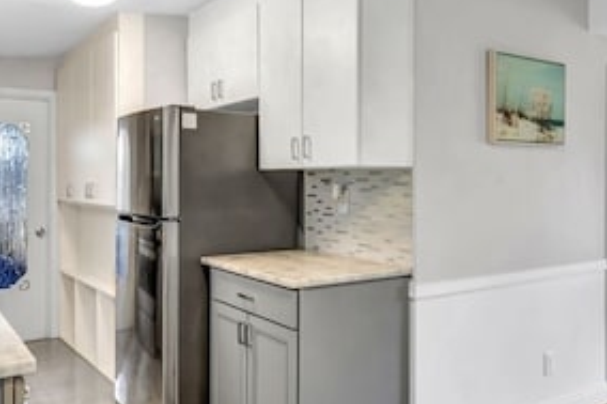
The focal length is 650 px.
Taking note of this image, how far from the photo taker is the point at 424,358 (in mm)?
2761

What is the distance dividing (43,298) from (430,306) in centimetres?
355

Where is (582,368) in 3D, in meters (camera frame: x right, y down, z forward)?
(1.46, 0.87, 3.41)

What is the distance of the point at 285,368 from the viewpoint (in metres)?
2.55

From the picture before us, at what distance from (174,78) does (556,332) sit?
8.40ft

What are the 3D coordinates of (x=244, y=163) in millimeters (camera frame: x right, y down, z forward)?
(-292, -195, 3216)

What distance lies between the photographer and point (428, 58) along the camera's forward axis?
8.86ft

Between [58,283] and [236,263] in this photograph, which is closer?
[236,263]

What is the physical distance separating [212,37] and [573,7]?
74.7 inches

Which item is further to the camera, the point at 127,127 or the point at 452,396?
the point at 127,127

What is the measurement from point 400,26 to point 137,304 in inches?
75.0

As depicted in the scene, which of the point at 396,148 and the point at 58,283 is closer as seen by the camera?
the point at 396,148

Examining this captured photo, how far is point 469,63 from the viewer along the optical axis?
9.31 ft

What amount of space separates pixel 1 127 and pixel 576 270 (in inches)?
165

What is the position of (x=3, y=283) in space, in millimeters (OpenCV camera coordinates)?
(-2318, 621, 5019)

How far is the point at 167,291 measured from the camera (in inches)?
121

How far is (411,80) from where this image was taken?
2.66m

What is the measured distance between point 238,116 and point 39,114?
2642 mm

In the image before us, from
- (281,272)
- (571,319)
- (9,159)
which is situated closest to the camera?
(281,272)

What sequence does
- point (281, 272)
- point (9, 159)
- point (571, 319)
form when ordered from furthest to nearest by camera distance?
point (9, 159), point (571, 319), point (281, 272)

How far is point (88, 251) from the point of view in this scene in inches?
182

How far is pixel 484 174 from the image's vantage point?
115 inches

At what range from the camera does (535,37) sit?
10.1 feet
